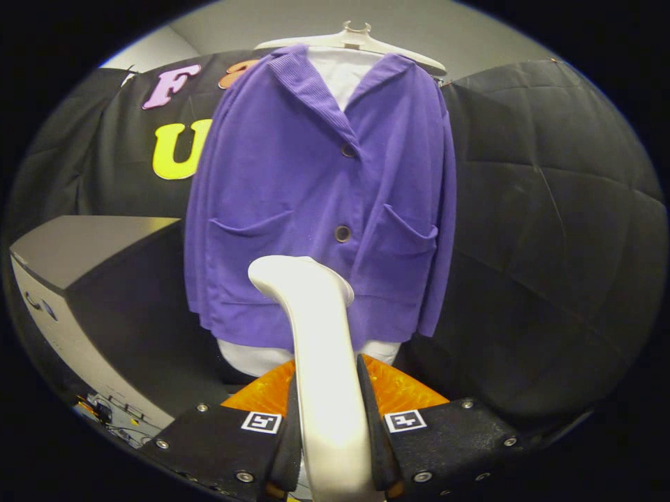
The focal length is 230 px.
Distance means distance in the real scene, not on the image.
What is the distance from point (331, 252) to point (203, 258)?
0.634 ft

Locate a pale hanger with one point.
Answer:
(354, 41)

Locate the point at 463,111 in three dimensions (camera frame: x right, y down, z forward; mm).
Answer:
(538, -681, 665)

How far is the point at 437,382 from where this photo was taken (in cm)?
73.3

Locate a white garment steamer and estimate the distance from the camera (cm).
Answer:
[316, 335], 11.6 cm

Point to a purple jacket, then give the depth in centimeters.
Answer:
[319, 189], 28.5 centimeters

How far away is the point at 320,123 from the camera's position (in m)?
0.255

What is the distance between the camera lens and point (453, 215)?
0.309m

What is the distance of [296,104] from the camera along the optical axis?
25.1 cm

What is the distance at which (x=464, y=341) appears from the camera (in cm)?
66.6

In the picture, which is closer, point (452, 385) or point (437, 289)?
point (437, 289)

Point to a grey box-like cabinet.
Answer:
(83, 258)

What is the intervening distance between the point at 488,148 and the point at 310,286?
84.9 centimetres

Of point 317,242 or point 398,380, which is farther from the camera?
point 317,242

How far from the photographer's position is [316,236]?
291 mm

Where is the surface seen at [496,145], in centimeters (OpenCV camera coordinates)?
(55.5, -42.6, 55.7)

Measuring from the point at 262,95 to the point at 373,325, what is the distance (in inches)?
17.01

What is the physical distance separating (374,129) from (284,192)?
0.158 meters

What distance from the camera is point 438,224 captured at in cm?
31.6

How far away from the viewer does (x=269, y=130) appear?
0.859 feet

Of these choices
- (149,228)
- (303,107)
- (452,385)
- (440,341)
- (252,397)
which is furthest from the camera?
(440,341)
